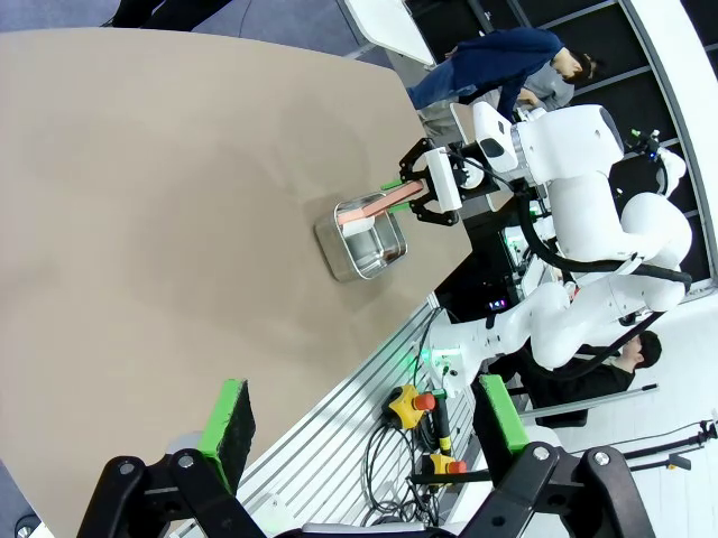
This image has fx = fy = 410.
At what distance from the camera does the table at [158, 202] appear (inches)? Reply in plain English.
The table at [158, 202] lies at roughly 16.9 inches from the camera.
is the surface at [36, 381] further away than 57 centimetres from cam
No
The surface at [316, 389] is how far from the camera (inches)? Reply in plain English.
The surface at [316, 389] is at a depth of 21.9 inches.
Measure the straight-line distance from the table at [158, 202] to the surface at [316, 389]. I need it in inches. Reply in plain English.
The vector from the table at [158, 202] to the surface at [316, 389] has a length of 12.8 inches.
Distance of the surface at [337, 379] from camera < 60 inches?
Yes
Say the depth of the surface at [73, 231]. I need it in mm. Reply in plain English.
Seen from the camera, the surface at [73, 231] lies at a depth of 339 millimetres.
